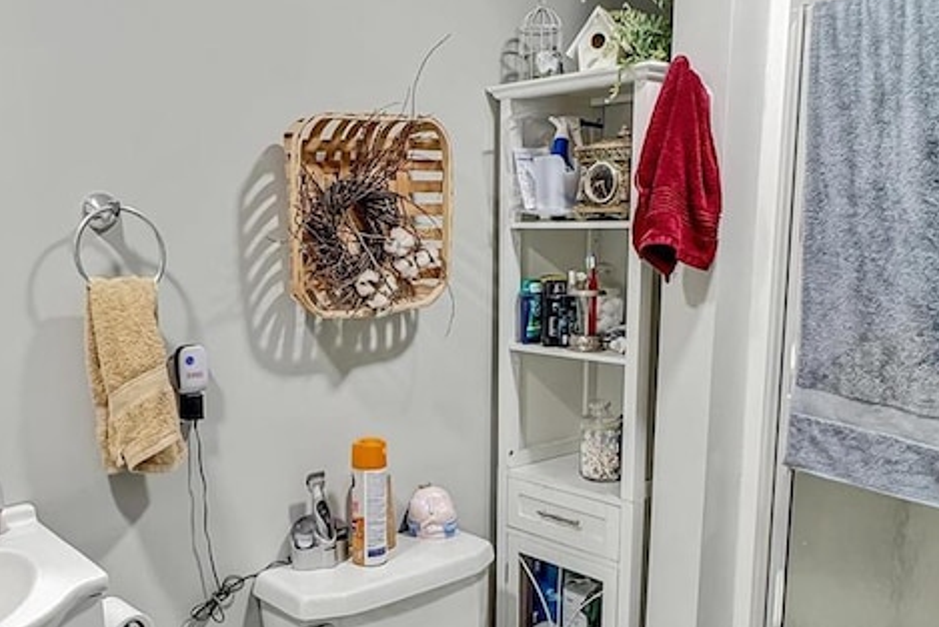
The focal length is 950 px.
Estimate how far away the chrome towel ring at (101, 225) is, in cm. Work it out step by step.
Opposite edges: (72, 247), (167, 248)
Physical size: about 17.0 cm
Size in pixels = sqrt((167 - 72)^2 + (248 - 247)^2) = 95 px
Depth = focal length * physical size / size in pixels = 950 * 17.0 / 95 = 170.0 cm
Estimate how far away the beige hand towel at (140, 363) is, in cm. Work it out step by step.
Opposite edges: (116, 276), (146, 474)
Physical size: about 35.2 cm
Size in pixels = sqrt((146 - 116)^2 + (474 - 276)^2) = 200 px
Depth = focal length * physical size / size in pixels = 950 * 35.2 / 200 = 167.2 cm
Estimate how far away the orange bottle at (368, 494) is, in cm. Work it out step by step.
Opposite edges: (369, 436), (372, 567)
Physical size: about 27.4 cm
Size in pixels = sqrt((372 - 369)^2 + (567 - 436)^2) = 131 px
Depth = focal length * physical size / size in pixels = 950 * 27.4 / 131 = 198.7 cm
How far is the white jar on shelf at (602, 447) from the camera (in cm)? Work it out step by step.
Opposite edges: (600, 402), (600, 483)
Physical size: about 18.7 cm
Size in pixels = 483 - 402 = 81 px
Depth = focal length * physical size / size in pixels = 950 * 18.7 / 81 = 219.3 cm
